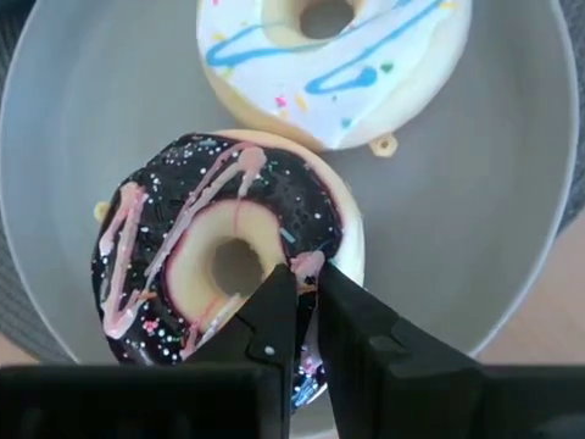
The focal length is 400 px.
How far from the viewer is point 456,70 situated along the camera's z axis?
128 mm

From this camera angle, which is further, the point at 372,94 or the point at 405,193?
the point at 405,193

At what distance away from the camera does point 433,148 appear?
0.437ft

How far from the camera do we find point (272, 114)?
11.5cm

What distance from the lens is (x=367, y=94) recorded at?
109 mm

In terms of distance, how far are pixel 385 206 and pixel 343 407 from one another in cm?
7.3

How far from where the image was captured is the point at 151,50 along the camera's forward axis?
163 mm

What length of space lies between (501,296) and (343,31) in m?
0.087

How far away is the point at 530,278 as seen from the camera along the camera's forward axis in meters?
0.110

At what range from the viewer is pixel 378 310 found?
0.251ft

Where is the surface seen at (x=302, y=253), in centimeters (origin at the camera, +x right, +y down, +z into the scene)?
(0.3, 0.9, 10.6)

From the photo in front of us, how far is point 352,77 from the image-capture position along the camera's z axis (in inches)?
4.31

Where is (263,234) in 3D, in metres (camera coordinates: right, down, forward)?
(-0.008, 0.004, 0.109)

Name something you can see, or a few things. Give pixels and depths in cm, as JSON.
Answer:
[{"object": "chocolate donut", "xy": [159, 264], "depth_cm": 10.9}, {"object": "white donut", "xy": [329, 55], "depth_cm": 11.1}]

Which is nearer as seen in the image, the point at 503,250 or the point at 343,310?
the point at 343,310

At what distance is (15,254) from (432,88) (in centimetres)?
16.3

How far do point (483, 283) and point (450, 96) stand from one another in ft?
0.196

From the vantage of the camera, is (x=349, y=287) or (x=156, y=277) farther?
(x=156, y=277)
